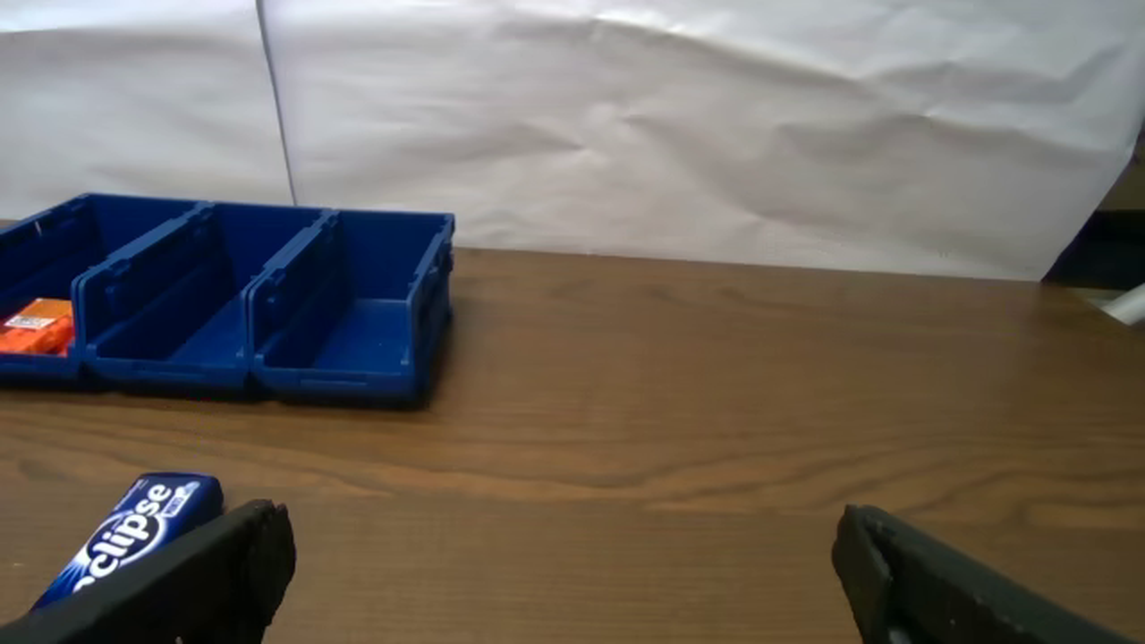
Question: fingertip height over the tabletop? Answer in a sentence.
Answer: The fingertips are 17.0 centimetres off the tabletop.

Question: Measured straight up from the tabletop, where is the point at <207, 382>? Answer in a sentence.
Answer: The point at <207, 382> is 2.4 centimetres above the tabletop.

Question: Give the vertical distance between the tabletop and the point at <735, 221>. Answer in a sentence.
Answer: Measured up from the tabletop, the point at <735, 221> is at 5.3 centimetres.

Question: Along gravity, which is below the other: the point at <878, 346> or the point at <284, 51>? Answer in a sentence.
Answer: The one that's lower is the point at <878, 346>.

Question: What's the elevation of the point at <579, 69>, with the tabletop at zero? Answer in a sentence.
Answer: Measured up from the tabletop, the point at <579, 69> is at 18.3 centimetres.

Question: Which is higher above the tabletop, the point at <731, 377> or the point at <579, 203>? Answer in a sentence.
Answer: Of the point at <731, 377> and the point at <579, 203>, the point at <579, 203> is higher.

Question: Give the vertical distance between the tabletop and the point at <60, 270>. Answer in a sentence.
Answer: The point at <60, 270> is 4.5 centimetres above the tabletop.

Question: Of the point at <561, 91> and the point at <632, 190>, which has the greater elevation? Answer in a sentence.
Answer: The one that's higher is the point at <561, 91>.

